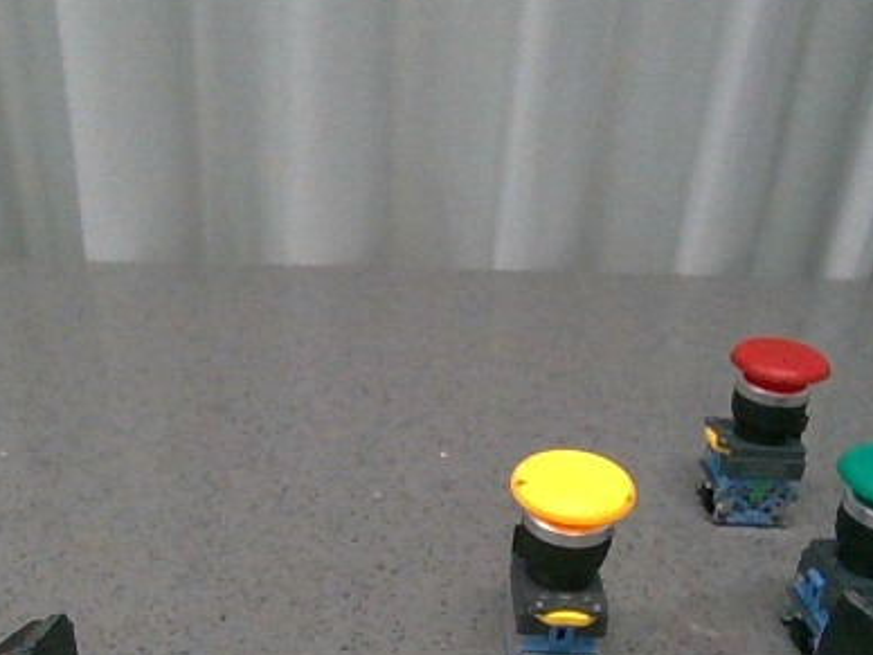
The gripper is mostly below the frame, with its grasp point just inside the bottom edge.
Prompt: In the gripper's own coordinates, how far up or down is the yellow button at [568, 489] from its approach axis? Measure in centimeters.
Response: down by 7.8 centimeters

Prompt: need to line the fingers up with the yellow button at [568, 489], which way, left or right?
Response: right

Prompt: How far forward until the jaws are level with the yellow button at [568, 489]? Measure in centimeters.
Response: about 15.3 centimeters

